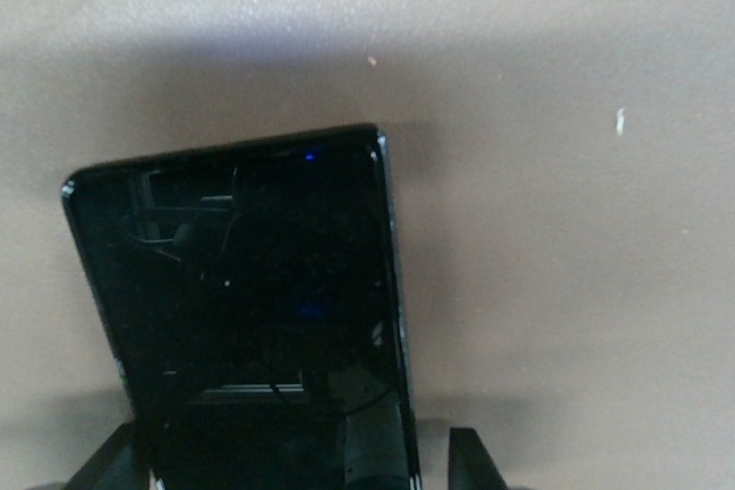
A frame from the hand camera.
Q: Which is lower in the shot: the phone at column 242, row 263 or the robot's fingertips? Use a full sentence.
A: The robot's fingertips are lower in the shot.
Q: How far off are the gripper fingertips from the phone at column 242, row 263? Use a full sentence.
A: The gap between the jaw tips and the phone at column 242, row 263 is about 7.7 cm.
